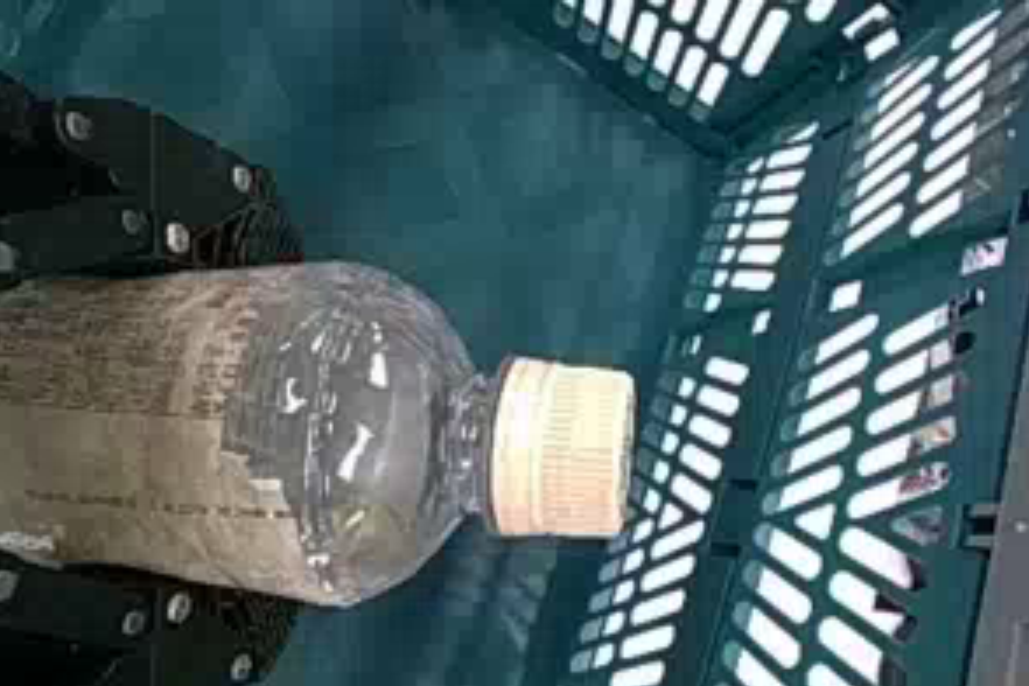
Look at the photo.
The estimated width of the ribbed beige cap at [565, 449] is 2.5 cm.
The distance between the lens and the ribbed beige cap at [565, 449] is 13.6 cm.
